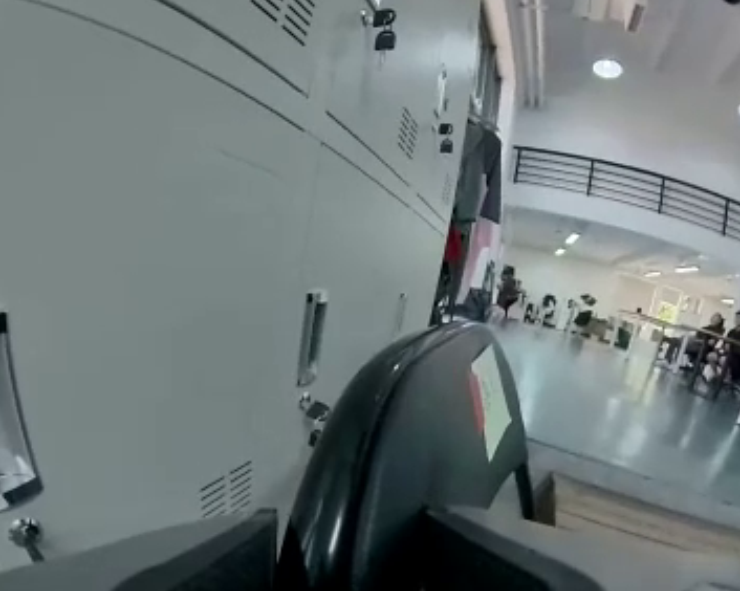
Input: Along the viewing direction, how far away is the lockers @ (86, 204)? Give it in meters. Leave out the unit.
Output: 0.12
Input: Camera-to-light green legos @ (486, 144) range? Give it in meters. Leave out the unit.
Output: can't see any light green legos
